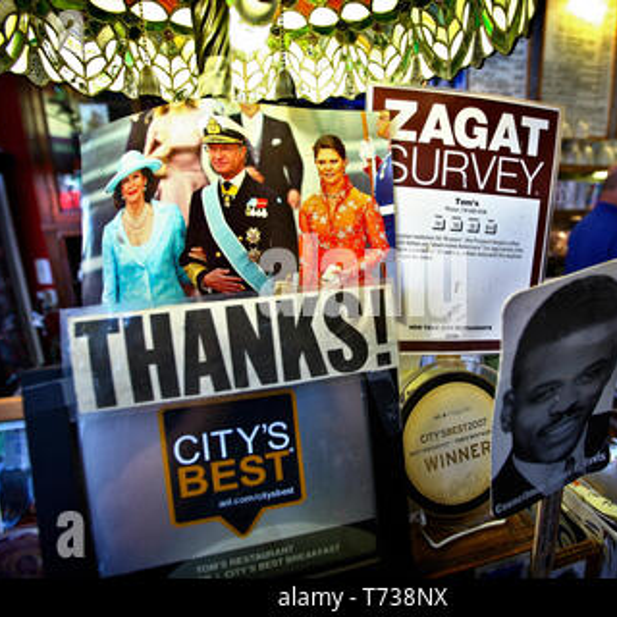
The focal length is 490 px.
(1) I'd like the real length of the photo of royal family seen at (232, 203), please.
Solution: 25.2 cm
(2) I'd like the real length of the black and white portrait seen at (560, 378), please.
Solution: 23.6 cm
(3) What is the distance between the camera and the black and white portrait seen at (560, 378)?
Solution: 42.8 cm
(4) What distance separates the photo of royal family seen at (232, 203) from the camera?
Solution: 40.0 cm
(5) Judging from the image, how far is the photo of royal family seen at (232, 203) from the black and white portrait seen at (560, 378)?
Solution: 31.8 cm
